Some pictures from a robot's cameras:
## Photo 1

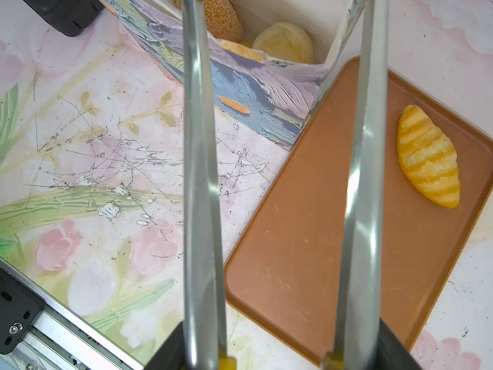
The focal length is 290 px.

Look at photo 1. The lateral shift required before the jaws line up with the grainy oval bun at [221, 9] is 6.9 centimetres left.
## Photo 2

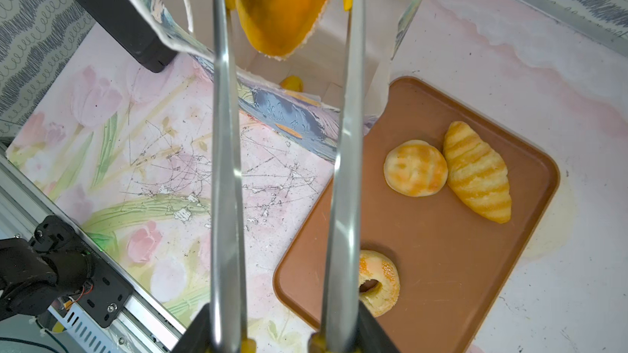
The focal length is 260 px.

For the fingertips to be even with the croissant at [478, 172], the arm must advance 23.9 centimetres.
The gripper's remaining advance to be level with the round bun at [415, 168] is 24.6 centimetres.
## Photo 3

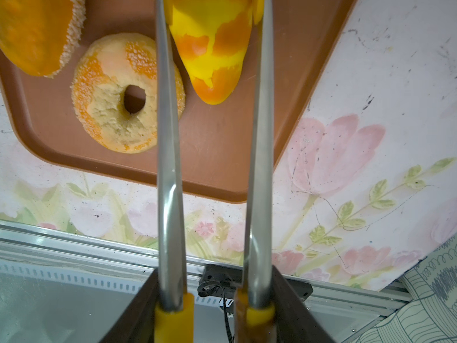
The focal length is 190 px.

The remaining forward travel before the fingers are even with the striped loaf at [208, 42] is 8.8 centimetres.
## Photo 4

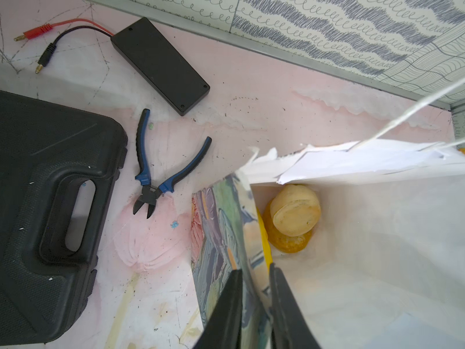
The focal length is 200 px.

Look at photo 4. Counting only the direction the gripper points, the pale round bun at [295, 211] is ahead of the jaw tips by 16.1 centimetres.
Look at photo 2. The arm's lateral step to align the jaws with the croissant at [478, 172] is 26.0 centimetres right.
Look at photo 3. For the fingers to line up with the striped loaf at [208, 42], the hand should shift 0.4 centimetres left.
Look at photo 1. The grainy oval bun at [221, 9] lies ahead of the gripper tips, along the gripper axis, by 32.4 centimetres.
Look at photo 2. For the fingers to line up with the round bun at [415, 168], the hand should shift 17.9 centimetres right.
